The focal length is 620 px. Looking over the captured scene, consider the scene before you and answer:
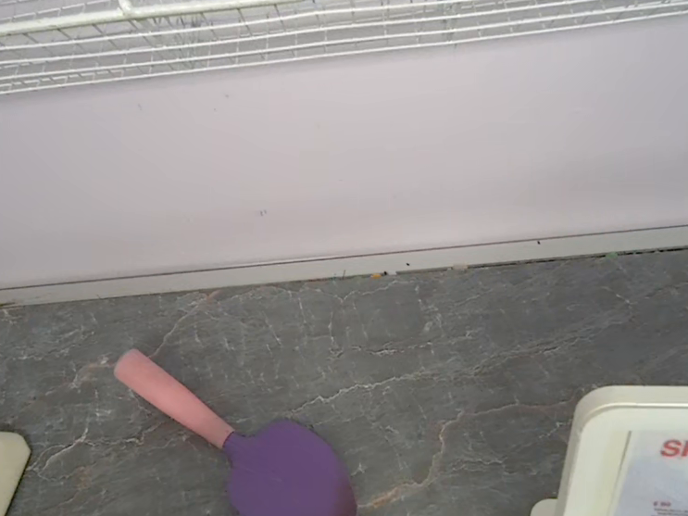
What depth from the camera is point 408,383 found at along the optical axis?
0.47m

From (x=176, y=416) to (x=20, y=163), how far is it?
227 mm

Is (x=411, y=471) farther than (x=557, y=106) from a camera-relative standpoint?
No

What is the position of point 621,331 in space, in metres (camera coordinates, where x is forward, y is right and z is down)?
(0.479, 0.213, 0.055)

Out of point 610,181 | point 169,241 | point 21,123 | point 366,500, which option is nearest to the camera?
point 366,500

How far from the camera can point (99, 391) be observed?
496 millimetres

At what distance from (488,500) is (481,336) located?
12.5 centimetres

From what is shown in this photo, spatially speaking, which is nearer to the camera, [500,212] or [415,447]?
[415,447]

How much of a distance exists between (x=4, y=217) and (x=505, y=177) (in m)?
0.42

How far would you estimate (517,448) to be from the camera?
0.43 metres

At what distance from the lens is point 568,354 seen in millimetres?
471

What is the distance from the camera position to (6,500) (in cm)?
43.9

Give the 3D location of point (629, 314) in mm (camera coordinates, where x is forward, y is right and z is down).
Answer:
(486, 221, 44)

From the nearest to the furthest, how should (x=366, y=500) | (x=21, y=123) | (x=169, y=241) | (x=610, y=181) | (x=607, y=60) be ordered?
(x=366, y=500), (x=607, y=60), (x=21, y=123), (x=610, y=181), (x=169, y=241)

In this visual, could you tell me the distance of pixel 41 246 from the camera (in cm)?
56.4

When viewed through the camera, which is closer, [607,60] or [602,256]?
[607,60]

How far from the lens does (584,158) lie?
50.4cm

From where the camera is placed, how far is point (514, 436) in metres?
0.43

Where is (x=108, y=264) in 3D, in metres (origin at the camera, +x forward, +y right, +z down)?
(0.577, -0.217, 0.008)

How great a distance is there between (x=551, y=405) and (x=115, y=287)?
38.5cm

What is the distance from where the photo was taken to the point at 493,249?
54.0 cm

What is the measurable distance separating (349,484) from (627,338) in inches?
9.32

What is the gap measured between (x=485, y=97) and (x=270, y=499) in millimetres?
308
